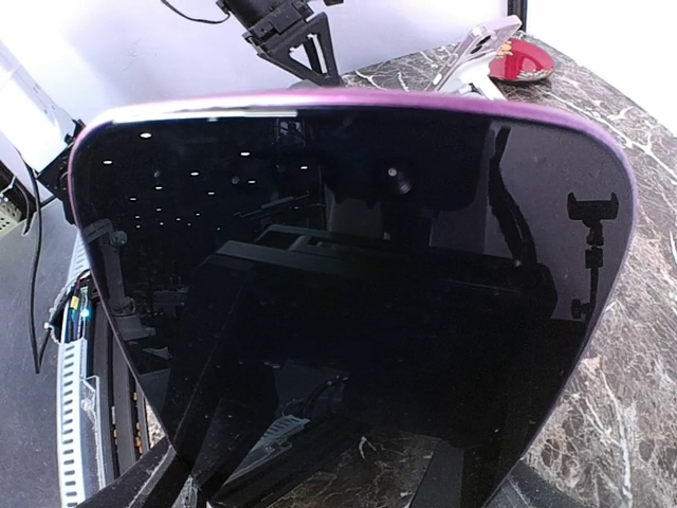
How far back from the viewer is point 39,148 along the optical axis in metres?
0.278

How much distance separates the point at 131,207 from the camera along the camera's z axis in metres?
0.043

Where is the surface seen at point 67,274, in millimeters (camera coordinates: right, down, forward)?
(-355, 27, 405)

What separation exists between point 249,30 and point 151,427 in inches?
14.25

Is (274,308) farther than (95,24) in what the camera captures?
No

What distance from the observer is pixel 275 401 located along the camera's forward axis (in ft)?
0.194

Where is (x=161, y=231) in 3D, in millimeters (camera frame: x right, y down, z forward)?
(-22, -3, 45)

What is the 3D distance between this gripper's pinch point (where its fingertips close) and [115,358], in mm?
314

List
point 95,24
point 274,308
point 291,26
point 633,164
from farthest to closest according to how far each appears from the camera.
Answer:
point 95,24 → point 633,164 → point 291,26 → point 274,308

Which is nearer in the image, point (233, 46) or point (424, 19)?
point (233, 46)

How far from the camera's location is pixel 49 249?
0.452 meters

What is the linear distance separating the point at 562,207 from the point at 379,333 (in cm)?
3.0

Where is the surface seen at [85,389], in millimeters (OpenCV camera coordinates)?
(-248, 138, 295)

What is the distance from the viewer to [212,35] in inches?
18.01

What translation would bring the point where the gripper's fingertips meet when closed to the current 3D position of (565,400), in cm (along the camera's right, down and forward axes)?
(17.2, 5.4, 11.7)

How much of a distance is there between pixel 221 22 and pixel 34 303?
1.599ft

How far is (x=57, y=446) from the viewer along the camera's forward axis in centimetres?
26.4

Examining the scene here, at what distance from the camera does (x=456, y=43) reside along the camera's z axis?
52.3 cm

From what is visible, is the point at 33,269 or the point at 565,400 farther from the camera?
the point at 33,269

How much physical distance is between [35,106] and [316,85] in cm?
29.7

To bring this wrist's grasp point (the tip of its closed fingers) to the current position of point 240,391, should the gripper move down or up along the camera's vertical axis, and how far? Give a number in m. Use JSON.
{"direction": "up", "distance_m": 0.028}

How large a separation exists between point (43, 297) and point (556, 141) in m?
0.555

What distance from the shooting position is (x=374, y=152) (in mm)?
39

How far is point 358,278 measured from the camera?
4.7 centimetres

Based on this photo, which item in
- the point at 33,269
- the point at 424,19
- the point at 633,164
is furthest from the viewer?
the point at 424,19

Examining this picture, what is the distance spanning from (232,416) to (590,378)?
0.269 meters

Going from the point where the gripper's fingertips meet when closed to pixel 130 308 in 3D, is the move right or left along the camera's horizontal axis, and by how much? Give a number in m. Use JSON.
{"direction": "left", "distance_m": 0.031}
